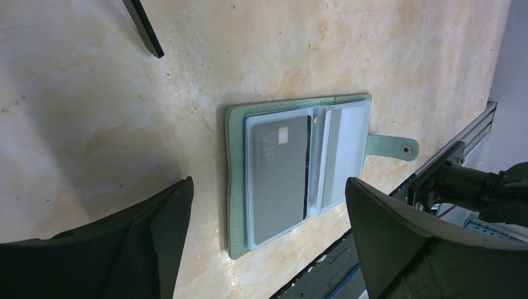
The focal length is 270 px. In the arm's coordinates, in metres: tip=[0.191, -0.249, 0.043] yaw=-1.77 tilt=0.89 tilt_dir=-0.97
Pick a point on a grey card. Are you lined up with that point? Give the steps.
Grey card: at (281, 136)
Spot straight below the gripper: (242, 172)
Error right in the picture ~ 0.030 m
Error up in the picture ~ 0.018 m
Picture right, in the arm's axes = (cos(yaw), sin(yaw)) = (cos(-1.77), sin(-1.77)) = (-0.198, -0.980)
Picture up, in the arm's axes = (-sin(yaw), cos(yaw)) = (0.980, -0.198)
Move = error right * picture right + error up * picture up = 0.030 * (-0.198, -0.980) + 0.018 * (0.980, -0.198) = (0.012, -0.033) m
Target = tip + move = (0.191, -0.249) + (0.012, -0.033) = (0.203, -0.282) m
Length of the move = sqrt(0.012**2 + (-0.033)**2) = 0.035 m
Lined up (within 0.02 m)? 0.035 >= 0.02, so no
